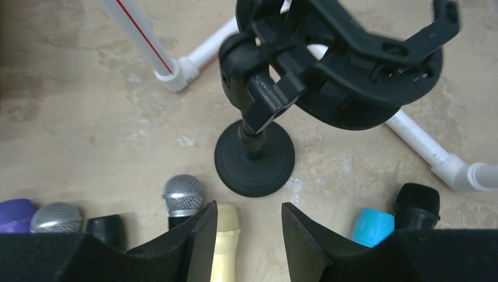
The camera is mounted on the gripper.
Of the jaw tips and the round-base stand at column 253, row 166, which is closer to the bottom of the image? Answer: The jaw tips are nearer the bottom of the image than the round-base stand at column 253, row 166.
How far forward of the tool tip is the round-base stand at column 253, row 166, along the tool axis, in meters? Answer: About 0.146 meters along the axis.
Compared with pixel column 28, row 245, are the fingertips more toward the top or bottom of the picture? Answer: The fingertips are nearer the top of the picture than pixel column 28, row 245.
